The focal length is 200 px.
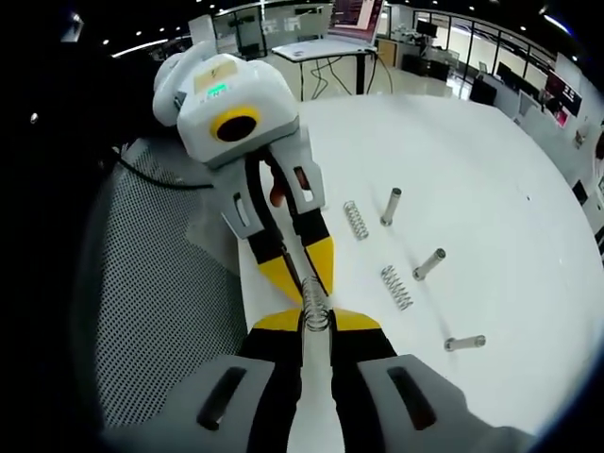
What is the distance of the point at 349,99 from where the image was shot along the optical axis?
487mm

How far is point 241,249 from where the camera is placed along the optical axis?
9.93 inches

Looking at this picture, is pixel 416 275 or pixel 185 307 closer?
pixel 185 307

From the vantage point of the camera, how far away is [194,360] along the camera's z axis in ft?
0.476

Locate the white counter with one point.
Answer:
(491, 169)

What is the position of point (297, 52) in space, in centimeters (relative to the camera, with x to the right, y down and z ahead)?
(-3.2, -47.6, 40.1)

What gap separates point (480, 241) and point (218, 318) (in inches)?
14.57

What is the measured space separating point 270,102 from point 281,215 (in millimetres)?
195

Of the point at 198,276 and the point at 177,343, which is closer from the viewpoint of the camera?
the point at 177,343

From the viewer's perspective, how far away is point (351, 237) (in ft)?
0.800

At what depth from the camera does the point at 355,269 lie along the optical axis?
220 mm

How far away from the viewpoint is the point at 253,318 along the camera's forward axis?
200 millimetres

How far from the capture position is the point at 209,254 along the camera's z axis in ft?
0.766

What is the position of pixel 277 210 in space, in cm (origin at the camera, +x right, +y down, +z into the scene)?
(-4.4, -1.9, 28.0)

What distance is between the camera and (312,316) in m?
0.120

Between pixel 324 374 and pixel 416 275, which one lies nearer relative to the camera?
pixel 324 374

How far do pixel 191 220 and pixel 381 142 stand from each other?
1.163ft

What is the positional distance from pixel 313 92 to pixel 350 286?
986 millimetres
